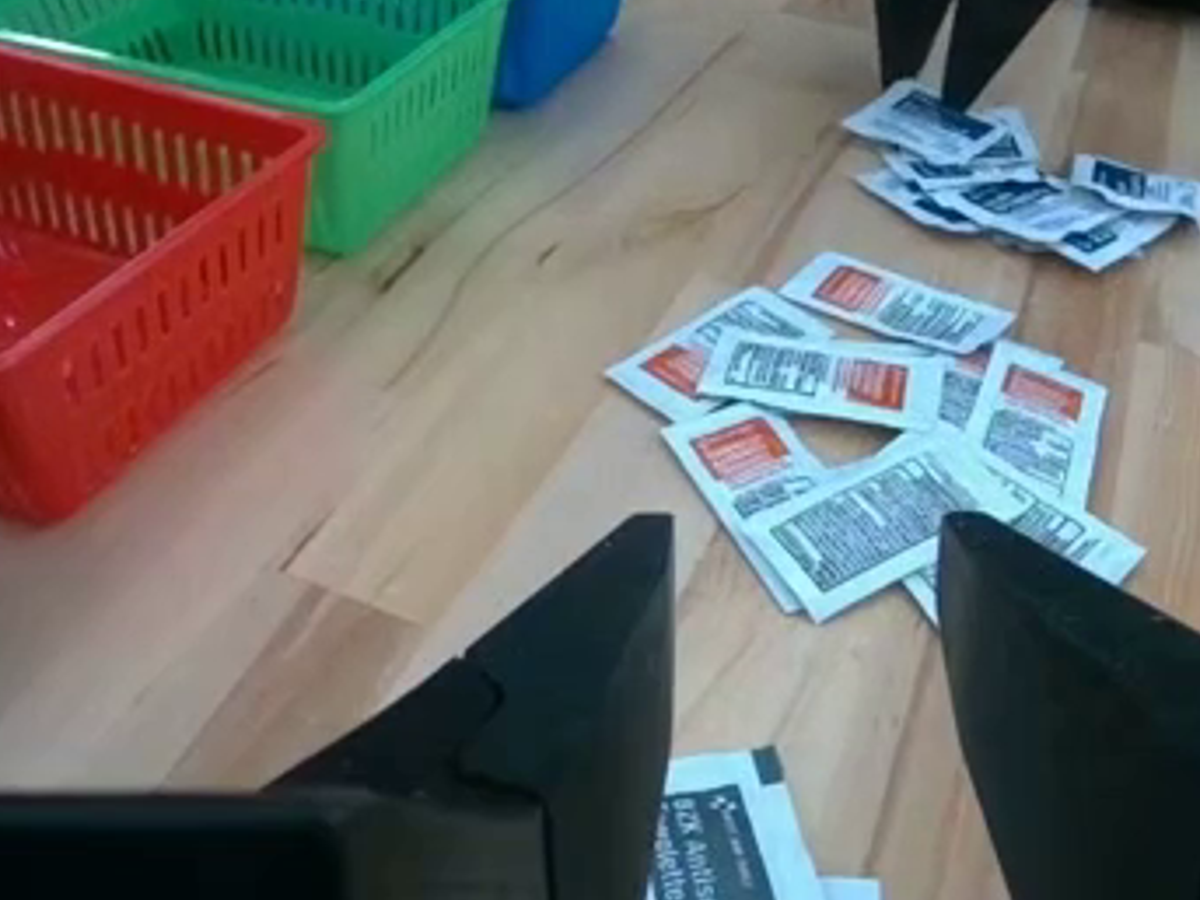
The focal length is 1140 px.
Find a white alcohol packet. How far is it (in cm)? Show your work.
Location: (918, 313)
Opposite edges: (798, 272), (993, 339)
Span in the image = sqrt((993 - 798)^2 + (339 - 272)^2) = 206 px
True span: about 6.2 cm
Depth = focal length * true span / span in the image = 1140 * 6.2 / 206 = 34.3 cm
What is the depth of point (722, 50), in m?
0.48
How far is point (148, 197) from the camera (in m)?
0.32
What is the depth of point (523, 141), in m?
0.41
